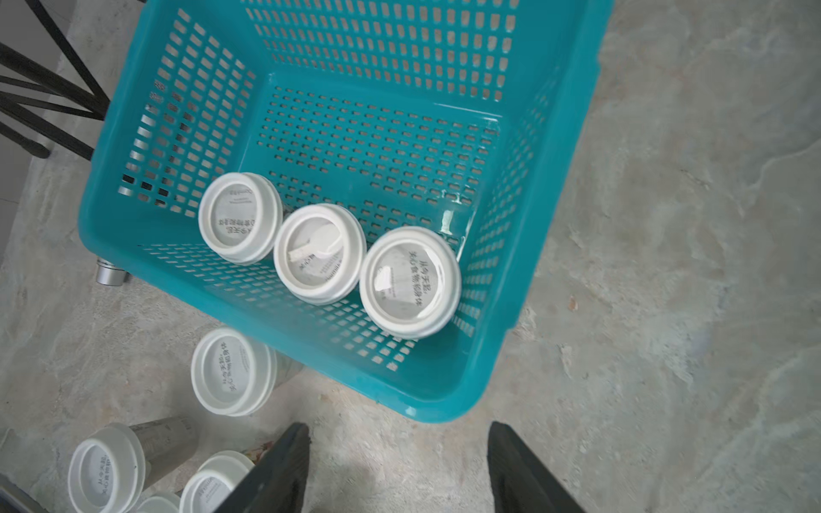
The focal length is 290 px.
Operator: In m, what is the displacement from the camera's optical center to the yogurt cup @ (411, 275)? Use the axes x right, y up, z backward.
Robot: (0.009, -0.004, -0.203)
